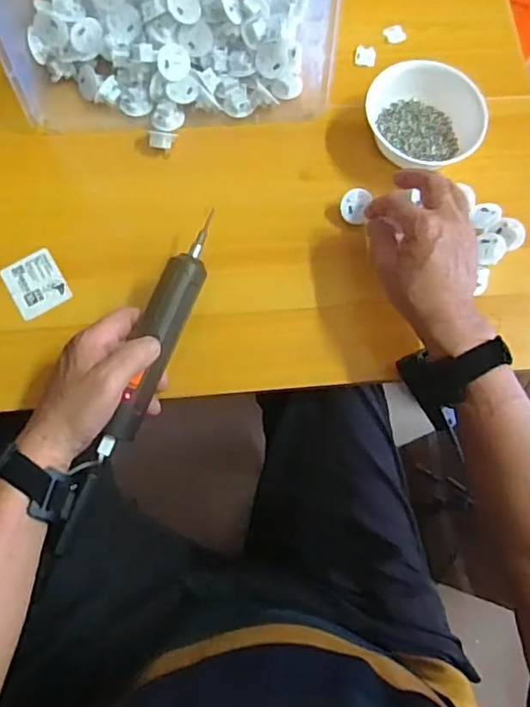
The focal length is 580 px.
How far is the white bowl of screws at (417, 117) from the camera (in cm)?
59.2
